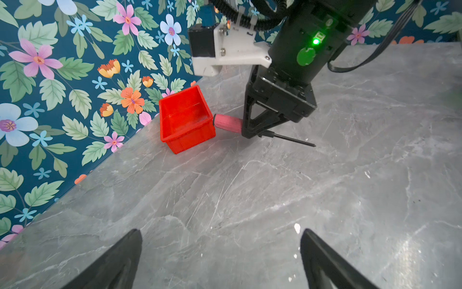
> what's the side-to-side gap from the fingers to the pink handle seen at x=227, y=122
Right: 0.1 inches
> Project the fingertip-to-pink handle seen at x=227, y=122 vector onto the approach axis: how long is it?
A) 3.5 inches
B) 0.9 inches
C) 6.8 inches
D) 1.8 inches
C
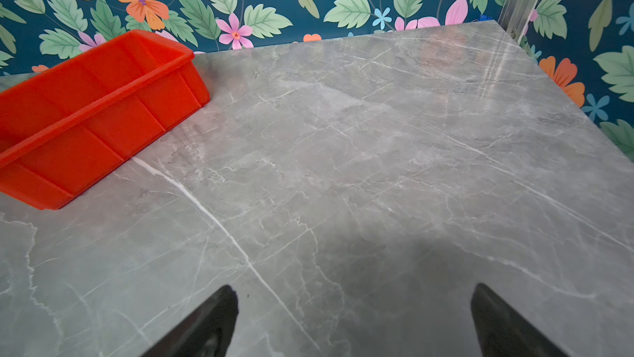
> what's the side-to-side gap from the fingers to the bright-red shallow plastic bin seen at x=80, y=117
A) right: 9.1 inches
B) left: 9.1 inches
B
> Project the fingertip-to-bright-red shallow plastic bin seen at x=80, y=117 vector onto the approach axis: how long is it?
A) 1.5 inches
B) 2.8 inches
C) 10.5 inches
D) 5.5 inches
D
